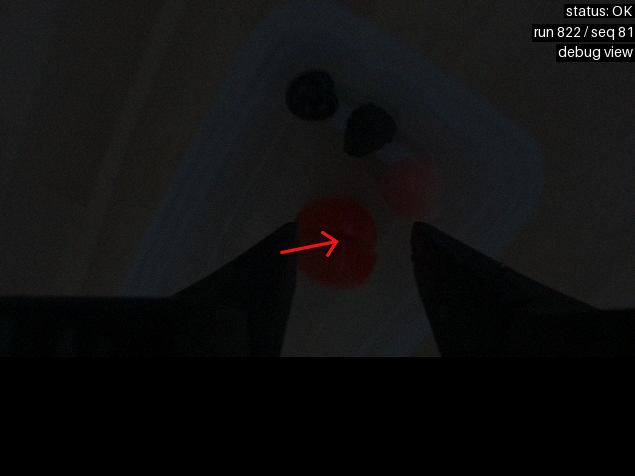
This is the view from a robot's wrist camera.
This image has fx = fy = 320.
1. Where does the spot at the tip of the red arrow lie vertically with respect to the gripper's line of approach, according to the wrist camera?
Down 2.1 cm
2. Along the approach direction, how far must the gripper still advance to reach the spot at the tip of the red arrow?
3.3 cm
